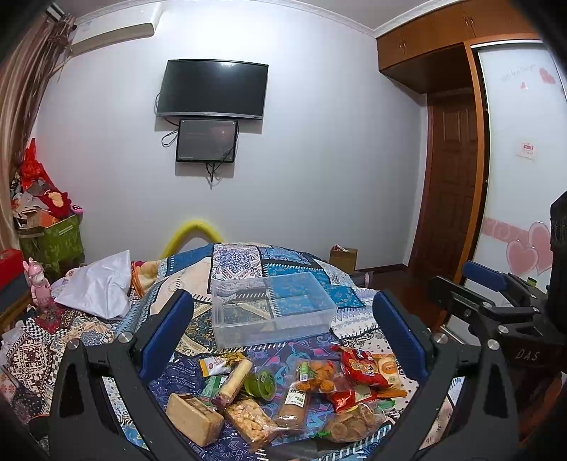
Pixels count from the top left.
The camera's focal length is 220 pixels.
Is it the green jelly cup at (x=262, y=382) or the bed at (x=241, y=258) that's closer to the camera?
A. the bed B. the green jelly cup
B.
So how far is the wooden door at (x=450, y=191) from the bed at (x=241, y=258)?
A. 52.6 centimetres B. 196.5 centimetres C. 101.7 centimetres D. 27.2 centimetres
B.
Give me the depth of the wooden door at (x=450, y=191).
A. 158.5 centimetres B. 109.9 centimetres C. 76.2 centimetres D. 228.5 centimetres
A.
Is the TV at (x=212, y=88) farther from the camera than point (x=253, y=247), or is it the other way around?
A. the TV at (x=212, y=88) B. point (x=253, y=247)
A.
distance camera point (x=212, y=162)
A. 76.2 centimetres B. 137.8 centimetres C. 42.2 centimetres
B.
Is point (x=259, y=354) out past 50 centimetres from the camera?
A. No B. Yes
A.
